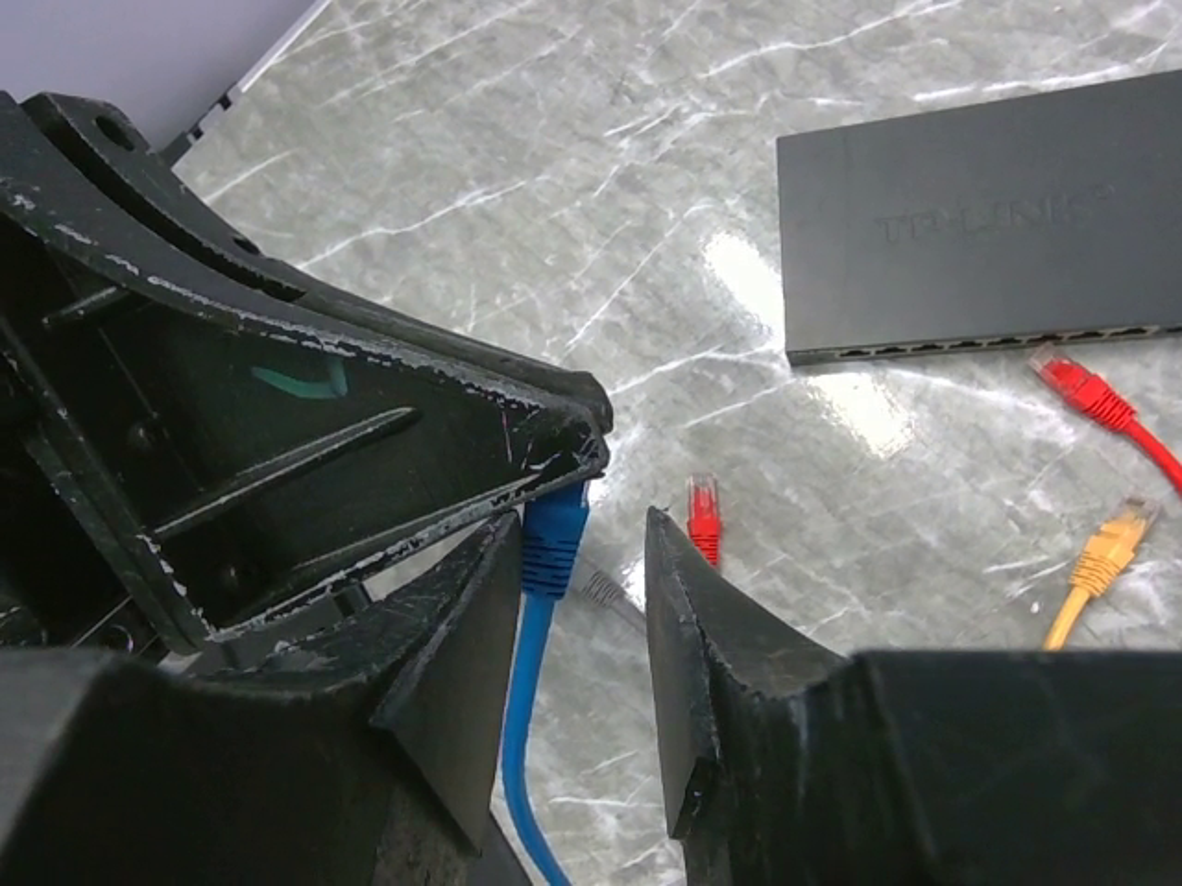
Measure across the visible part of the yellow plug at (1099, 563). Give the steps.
True span ≈ 5.7 cm
Edges: (1057, 616), (1150, 501)
Span in pixels = √((1150 − 1057)² + (616 − 501)²) = 148 px
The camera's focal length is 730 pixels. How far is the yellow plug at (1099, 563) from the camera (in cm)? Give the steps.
Distance from the camera = focal length × true span ÷ span in pixels = 730 × 5.7 ÷ 148 = 28.1 cm
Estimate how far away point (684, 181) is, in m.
0.361
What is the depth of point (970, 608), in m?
0.295
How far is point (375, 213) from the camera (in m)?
0.422
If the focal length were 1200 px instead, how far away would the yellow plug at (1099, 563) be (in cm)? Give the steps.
Distance from the camera = focal length × true span ÷ span in pixels = 1200 × 5.7 ÷ 148 = 46.2 cm
